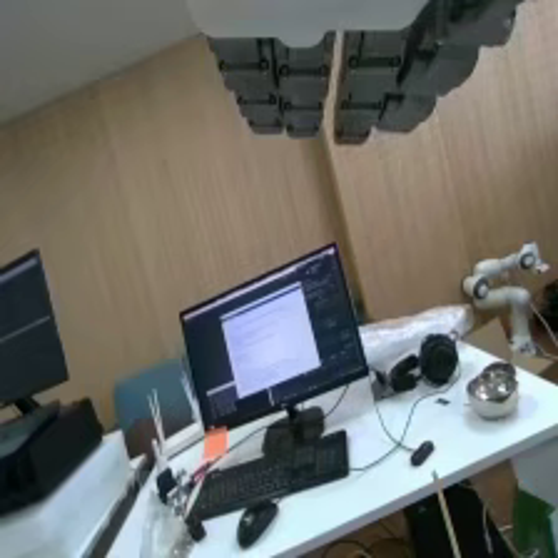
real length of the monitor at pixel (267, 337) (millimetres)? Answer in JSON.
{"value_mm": 536}
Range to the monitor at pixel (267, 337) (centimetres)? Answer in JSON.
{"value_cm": 107.5}
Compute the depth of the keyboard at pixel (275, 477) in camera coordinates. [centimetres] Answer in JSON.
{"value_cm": 89.7}
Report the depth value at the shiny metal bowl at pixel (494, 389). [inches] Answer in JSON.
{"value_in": 31.6}
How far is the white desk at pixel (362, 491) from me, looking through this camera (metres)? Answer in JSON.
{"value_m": 0.750}
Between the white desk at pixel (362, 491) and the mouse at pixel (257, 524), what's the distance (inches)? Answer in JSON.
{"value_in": 9.4}
